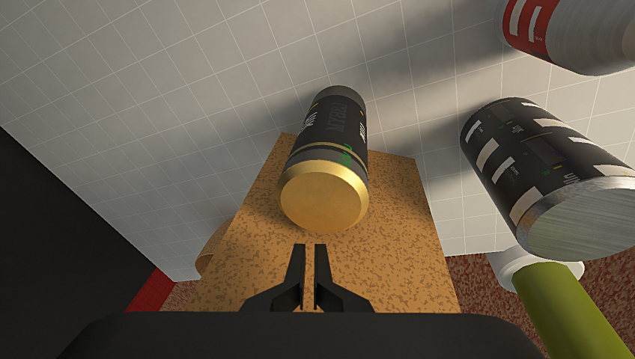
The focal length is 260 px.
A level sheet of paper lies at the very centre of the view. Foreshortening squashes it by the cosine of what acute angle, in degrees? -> 38
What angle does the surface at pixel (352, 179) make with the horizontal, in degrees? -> 45
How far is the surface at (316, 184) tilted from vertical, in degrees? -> 90
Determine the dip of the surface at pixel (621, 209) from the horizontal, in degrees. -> 0
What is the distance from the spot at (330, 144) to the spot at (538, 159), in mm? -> 125
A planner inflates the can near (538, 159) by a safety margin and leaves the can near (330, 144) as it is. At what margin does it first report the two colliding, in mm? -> 89
